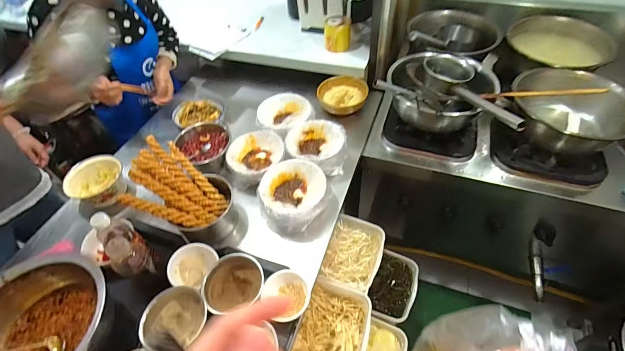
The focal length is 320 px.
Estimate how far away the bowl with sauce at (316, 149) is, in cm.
97.0
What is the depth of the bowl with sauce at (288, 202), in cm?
88.0
